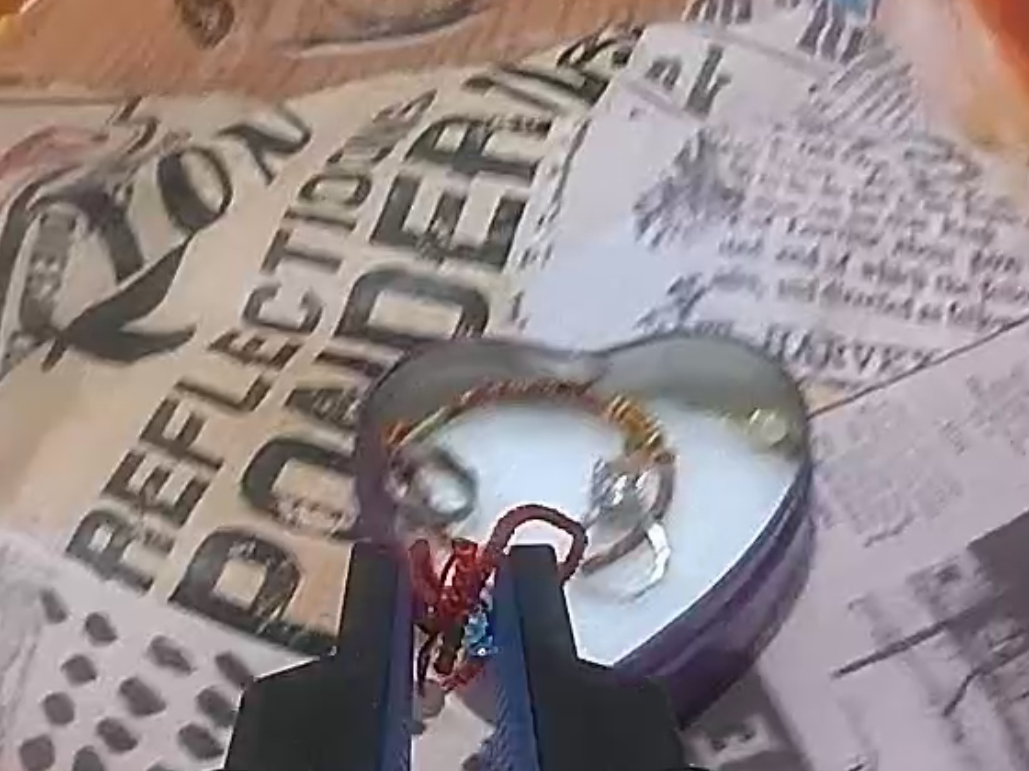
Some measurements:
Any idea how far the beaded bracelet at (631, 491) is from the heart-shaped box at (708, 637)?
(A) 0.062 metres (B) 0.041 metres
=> B
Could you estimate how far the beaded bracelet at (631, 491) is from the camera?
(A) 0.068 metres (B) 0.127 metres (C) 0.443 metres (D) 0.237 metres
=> D
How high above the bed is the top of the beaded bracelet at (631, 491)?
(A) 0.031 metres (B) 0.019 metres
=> B
